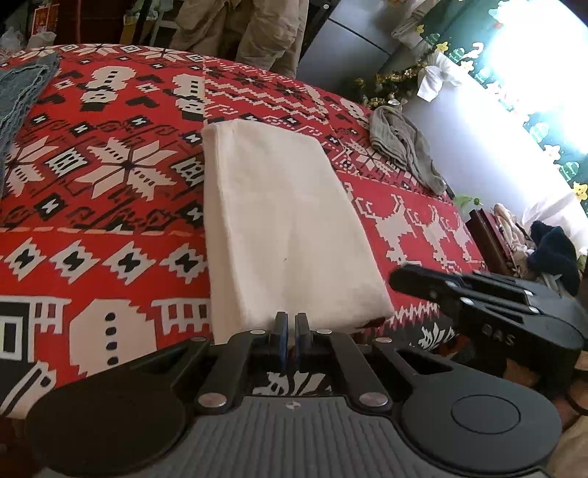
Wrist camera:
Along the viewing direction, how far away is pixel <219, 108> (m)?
That's 0.321 meters.
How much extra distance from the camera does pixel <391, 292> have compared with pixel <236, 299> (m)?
Around 0.132 meters, I think.
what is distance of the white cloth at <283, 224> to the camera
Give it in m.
Approximately 0.201 meters.
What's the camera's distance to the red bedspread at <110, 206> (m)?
Maybe 0.181 meters.
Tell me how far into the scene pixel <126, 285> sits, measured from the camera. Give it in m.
Estimated at 0.161 meters.
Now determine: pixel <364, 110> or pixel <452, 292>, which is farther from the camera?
Looks like pixel <364, 110>.
